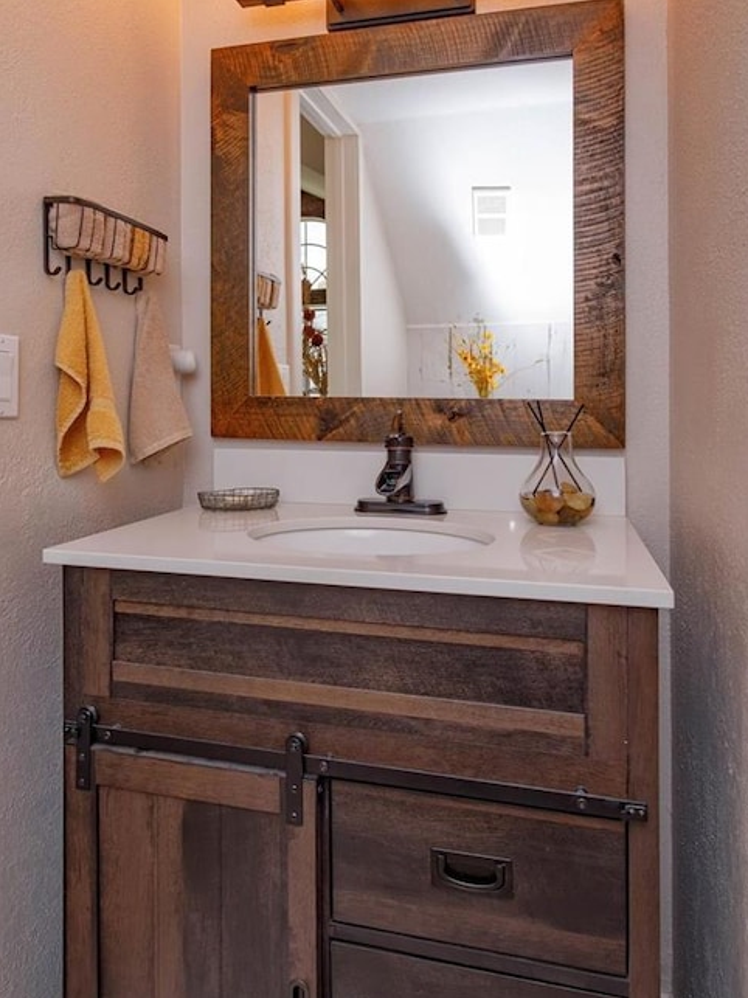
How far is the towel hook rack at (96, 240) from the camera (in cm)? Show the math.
Opposite edges: (42, 232), (165, 262)
Actual size: about 21.6 cm
Size in the image = sqrt((165 - 42)^2 + (262 - 232)^2) = 127 px
Focal length: about 800 px
Depth = focal length * actual size / size in the image = 800 * 21.6 / 127 = 136.1 cm
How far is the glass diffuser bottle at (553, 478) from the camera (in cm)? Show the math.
Opposite edges: (557, 431), (557, 527)
Actual size: about 16.7 cm
Size in the image = 527 - 431 = 96 px
Depth = focal length * actual size / size in the image = 800 * 16.7 / 96 = 139.2 cm
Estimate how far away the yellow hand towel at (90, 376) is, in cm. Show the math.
Opposite edges: (79, 269), (82, 472)
Actual size: about 34.1 cm
Size in the image = sqrt((82 - 79)^2 + (472 - 269)^2) = 203 px
Depth = focal length * actual size / size in the image = 800 * 34.1 / 203 = 134.4 cm
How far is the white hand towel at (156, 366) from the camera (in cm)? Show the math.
Opposite edges: (150, 287), (149, 458)
Actual size: about 33.2 cm
Size in the image = sqrt((150 - 149)^2 + (458 - 287)^2) = 171 px
Depth = focal length * actual size / size in the image = 800 * 33.2 / 171 = 155.3 cm
